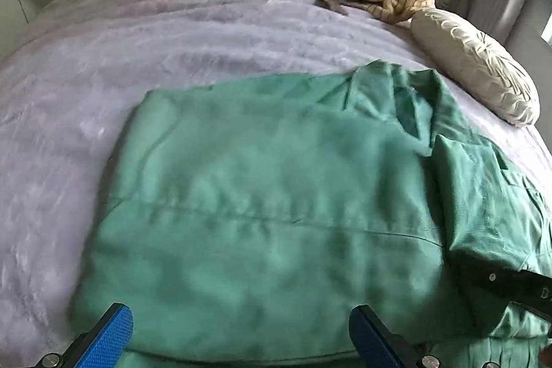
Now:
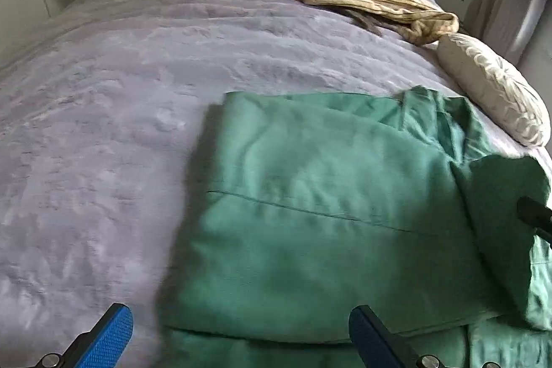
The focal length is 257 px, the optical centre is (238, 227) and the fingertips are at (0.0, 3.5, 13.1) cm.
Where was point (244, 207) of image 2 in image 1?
[138, 214]
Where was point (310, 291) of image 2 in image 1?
[203, 303]
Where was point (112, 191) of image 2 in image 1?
[37, 205]
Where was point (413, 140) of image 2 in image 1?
[359, 119]
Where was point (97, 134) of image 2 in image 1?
[31, 149]
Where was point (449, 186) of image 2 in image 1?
[409, 169]
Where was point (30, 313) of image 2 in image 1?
out of view
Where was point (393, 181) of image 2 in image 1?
[326, 169]
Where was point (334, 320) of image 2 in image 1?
[229, 336]
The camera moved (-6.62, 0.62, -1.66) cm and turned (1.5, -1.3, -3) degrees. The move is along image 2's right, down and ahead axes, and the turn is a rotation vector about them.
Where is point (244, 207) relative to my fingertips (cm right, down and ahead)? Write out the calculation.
Match in image 1: (138, 214)
Lens distortion: small
With the camera's turn undone = (138, 214) rotated by (-1.5, 1.3, 3) degrees = (145, 216)
Parallax in x = 145 - 244 = -99 px
Pixels from centre = 145 - 238 = -93 px
Depth = (focal length · move right - pixels from centre · move ahead) / parallax = (257 · (-6.62) - (-93) · (-1.66)) / (-99) = (-1701.34 - 154.38) / (-99) = -1855.72 / (-99) = 18.7 cm
Right of the camera = (x - centre x) · depth / focal length = (244 - 238) · 18.7 / 257 = 0.4 cm
Down from the camera = (y - centre y) · depth / focal length = (207 - 227) · 18.7 / 257 = -1.5 cm
From the fingertips = (right, down, depth) - fingertips = (0.4, -1.5, 18.7) - (0.0, 3.5, 13.1) = (0.4, -5.0, 5.6) cm
Is that point where the fingertips would close? no
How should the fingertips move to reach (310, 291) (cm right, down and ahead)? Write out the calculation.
Match in image 1: (203, 303)
Lens distortion: small
With the camera's turn undone = (203, 303) rotated by (-1.5, 1.3, 3) degrees = (205, 308)
Parallax in x = 205 - 310 = -105 px
Pixels from centre = 205 - 238 = -33 px
Depth = (focal length · move right - pixels from centre · move ahead) / parallax = (257 · (-6.62) - (-33) · (-1.66)) / (-105) = (-1701.34 - 54.78) / (-105) = -1756.12 / (-105) = 16.7 cm
Right of the camera ≈ 4.9 cm
Down from the camera ≈ 4.4 cm
From the fingertips = (right, down, depth) - fingertips = (4.9, 4.4, 16.7) - (0.0, 3.5, 13.1) = (4.9, 0.9, 3.6) cm
Is that point where the fingertips would close? no
